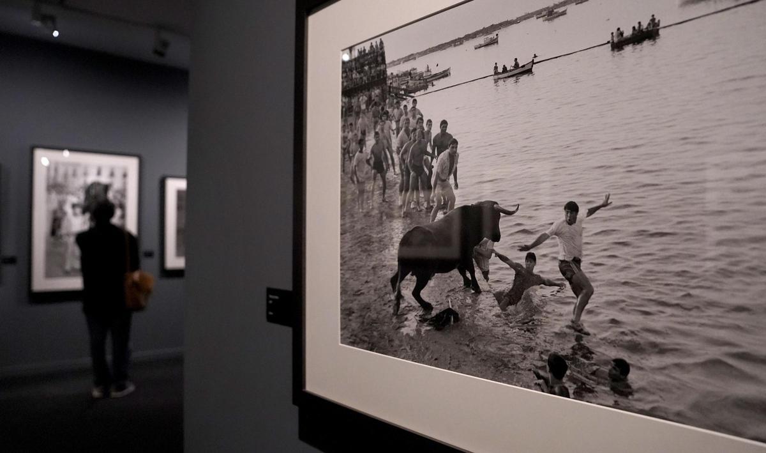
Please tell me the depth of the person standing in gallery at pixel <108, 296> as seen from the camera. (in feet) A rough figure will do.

14 feet

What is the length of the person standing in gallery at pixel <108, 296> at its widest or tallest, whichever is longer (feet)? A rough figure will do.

5 feet

